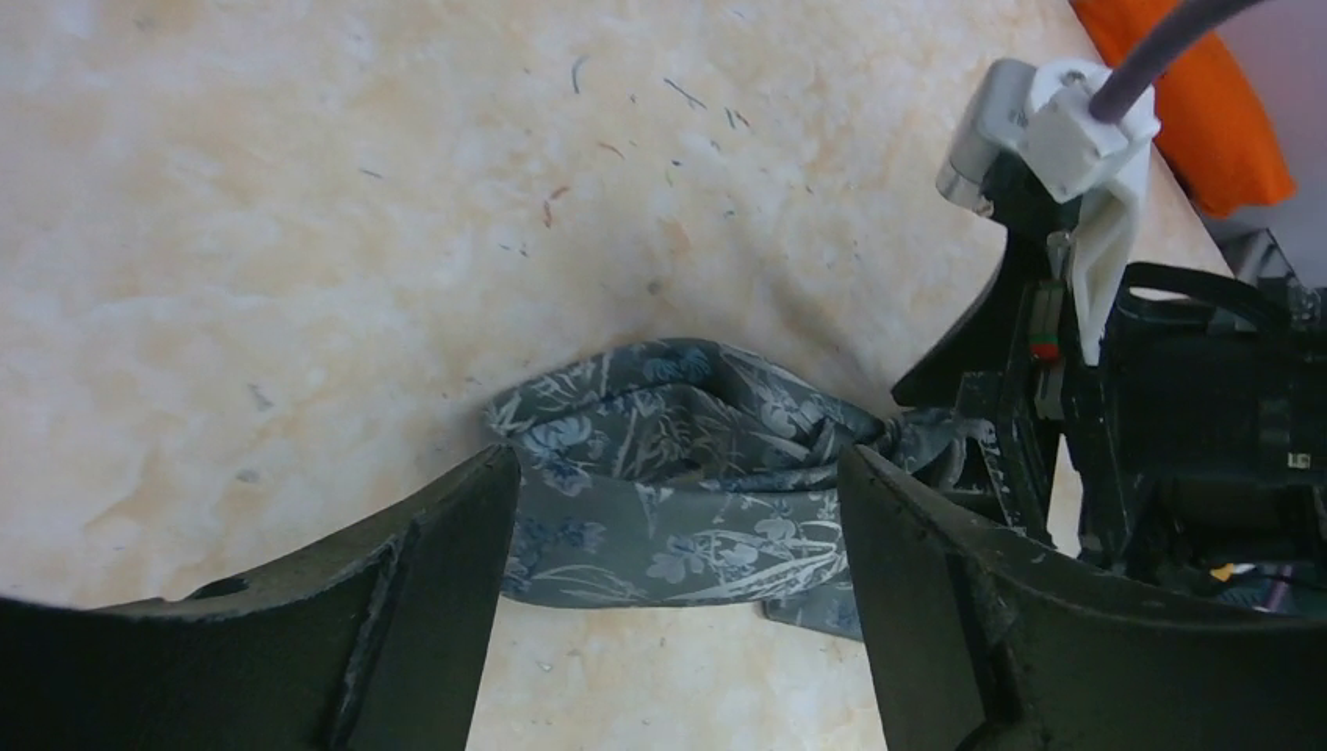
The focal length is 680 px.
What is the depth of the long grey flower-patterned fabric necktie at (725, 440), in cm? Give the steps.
True size ≈ 8.9 cm
Edge pixels: (708, 605), (735, 348)
Size in the image = √((735 - 708)² + (605 - 348)²) = 258 px
Depth = focal length × true size / size in the image = 680 × 8.9 / 258 = 23.5 cm
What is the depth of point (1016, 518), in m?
0.20
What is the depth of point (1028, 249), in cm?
24.0
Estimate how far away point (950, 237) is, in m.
0.39
